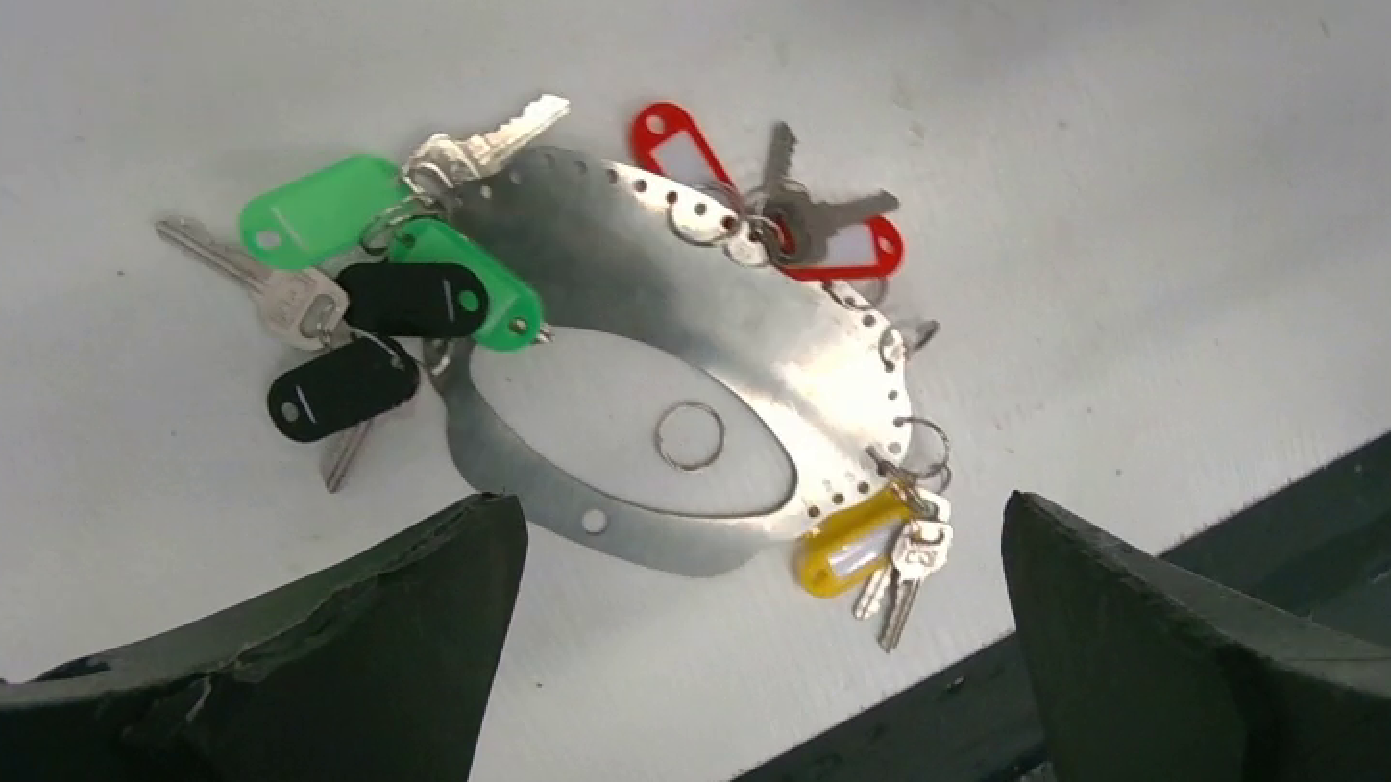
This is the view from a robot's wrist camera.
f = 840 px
Q1. If the green-capped key seen at x=304, y=221 tows the yellow-capped key seen at x=848, y=542 behind it, which way is the pair heading in the image, right or left?
A1. left

Q2. Reading the objects left to right like words in a sentence, does the red-capped key seen at x=673, y=150 come before or after the green-capped key seen at x=304, y=221?
A2. after

